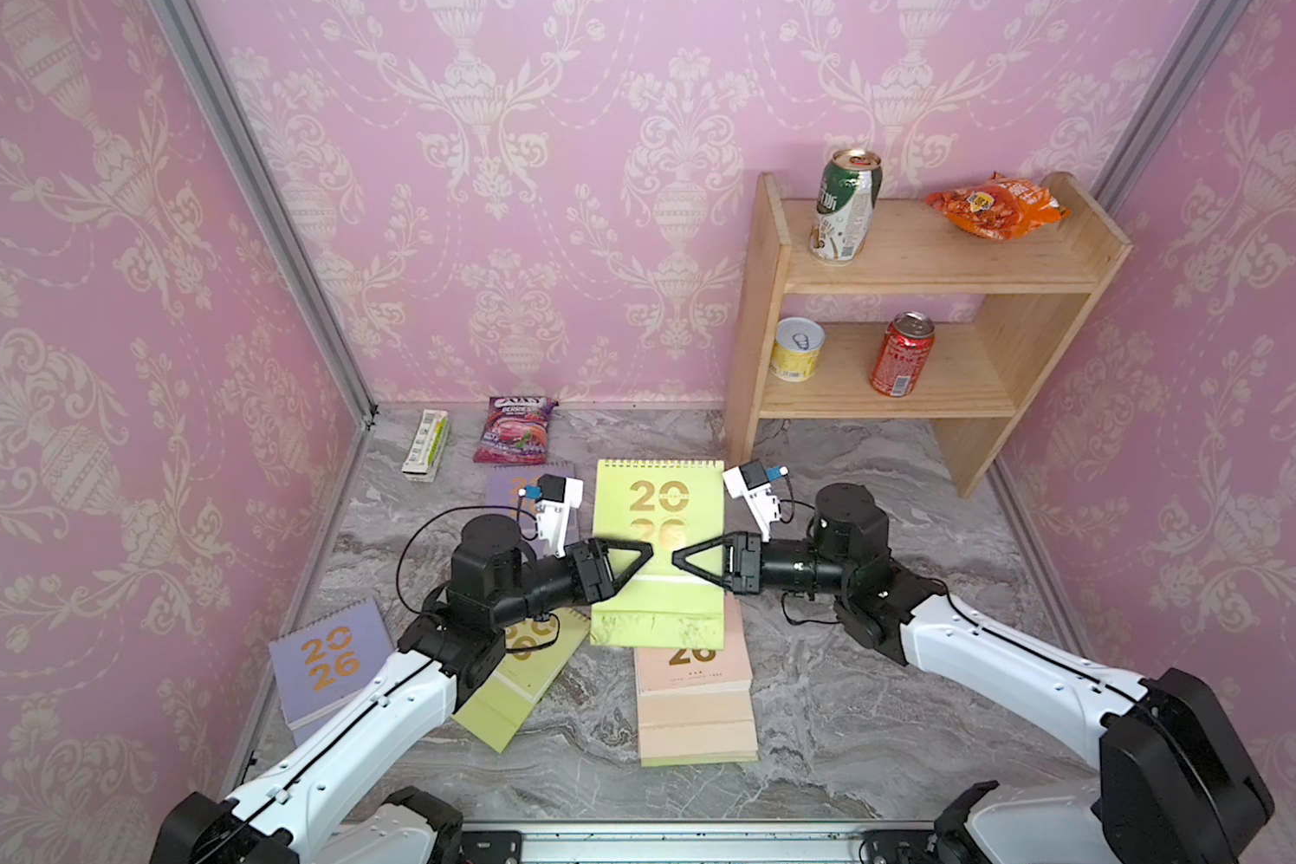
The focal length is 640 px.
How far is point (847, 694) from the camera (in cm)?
88.6
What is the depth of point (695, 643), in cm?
72.0
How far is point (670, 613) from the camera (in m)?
0.72
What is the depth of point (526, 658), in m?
0.90
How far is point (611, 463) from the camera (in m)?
0.76
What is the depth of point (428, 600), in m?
0.63
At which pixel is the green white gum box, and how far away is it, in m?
(424, 456), 1.095 m
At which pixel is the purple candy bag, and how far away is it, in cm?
(515, 432), 114.6 cm
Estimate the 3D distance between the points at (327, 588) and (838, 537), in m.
0.78
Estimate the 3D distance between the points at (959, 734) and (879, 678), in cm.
11.5
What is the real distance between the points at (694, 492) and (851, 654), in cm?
38.6
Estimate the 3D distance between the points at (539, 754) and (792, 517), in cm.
45.3
